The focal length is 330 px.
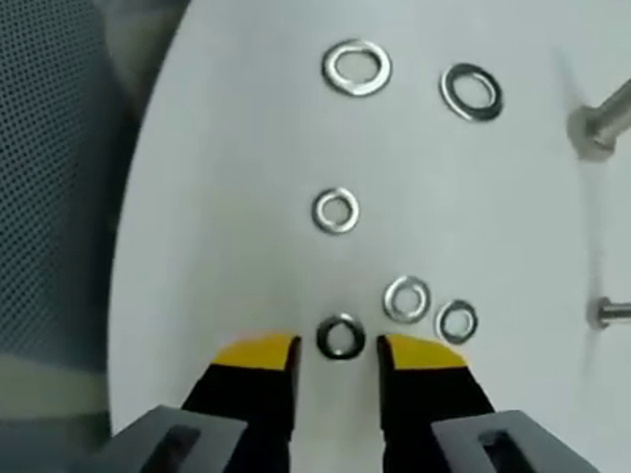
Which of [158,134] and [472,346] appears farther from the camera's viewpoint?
[158,134]

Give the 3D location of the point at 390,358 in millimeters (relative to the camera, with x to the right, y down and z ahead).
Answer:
(23, 38, 97)

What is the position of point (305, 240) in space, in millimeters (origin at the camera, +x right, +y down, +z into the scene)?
(-4, 2, 140)

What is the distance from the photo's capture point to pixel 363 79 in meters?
0.151

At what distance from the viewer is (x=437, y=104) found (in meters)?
0.147

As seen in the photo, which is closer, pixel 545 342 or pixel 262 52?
pixel 545 342

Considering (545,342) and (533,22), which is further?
(533,22)

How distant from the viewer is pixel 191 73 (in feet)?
0.520

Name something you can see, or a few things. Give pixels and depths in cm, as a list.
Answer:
- small washers [409, 298]: 13.3 cm
- small washer [343, 336]: 13.2 cm

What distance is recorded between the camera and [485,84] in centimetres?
14.7

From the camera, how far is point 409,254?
13.6cm

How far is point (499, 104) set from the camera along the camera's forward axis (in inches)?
5.68

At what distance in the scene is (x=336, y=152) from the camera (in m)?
0.145

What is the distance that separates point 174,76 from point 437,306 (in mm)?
178

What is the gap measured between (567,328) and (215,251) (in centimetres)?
16.9

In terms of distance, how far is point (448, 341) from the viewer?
128 mm

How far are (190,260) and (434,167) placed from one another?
117 millimetres

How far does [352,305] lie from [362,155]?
0.214ft
